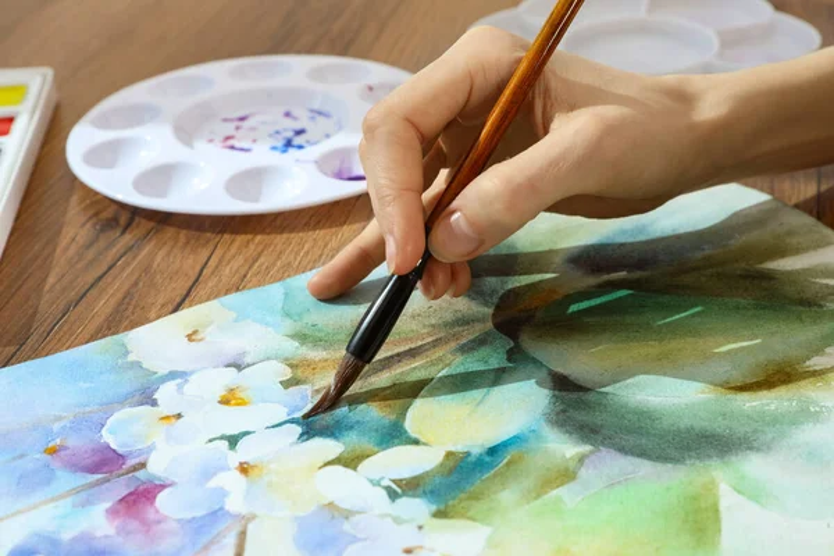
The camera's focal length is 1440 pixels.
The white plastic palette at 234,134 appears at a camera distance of sixty-nine centimetres.
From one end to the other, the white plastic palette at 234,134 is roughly sixteen centimetres.
